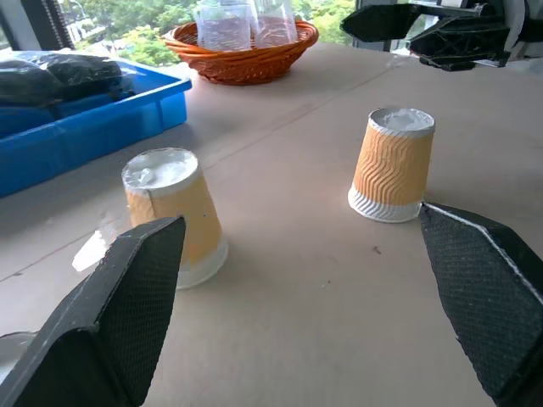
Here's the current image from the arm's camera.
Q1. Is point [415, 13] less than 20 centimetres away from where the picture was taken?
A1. No

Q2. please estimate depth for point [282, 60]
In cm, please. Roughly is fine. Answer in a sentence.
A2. The distance between the lens and point [282, 60] is 59 centimetres.

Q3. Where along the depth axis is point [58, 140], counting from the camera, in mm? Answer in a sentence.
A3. The z-distance from the camera to point [58, 140] is 356 millimetres.

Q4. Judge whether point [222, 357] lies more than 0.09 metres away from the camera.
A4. Yes

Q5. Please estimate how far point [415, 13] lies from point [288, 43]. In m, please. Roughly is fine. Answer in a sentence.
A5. distance from point [415, 13] to point [288, 43] is roughly 0.40 metres

